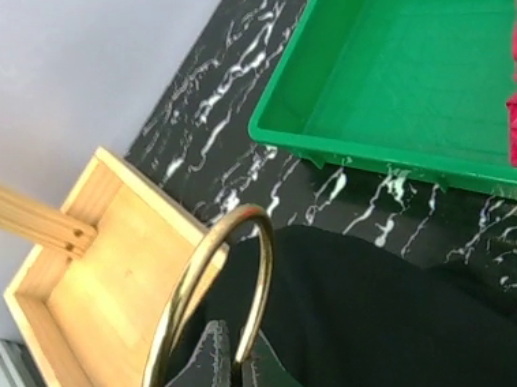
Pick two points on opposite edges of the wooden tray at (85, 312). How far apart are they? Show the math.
Physical size ≈ 23.9 cm
Opposite edges: (47, 384), (168, 198)
Size in the image = √((168 − 47)² + (384 − 198)²) = 222 px
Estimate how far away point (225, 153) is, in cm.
60.5
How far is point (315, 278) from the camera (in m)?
0.359
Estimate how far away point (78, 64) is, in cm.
66.6
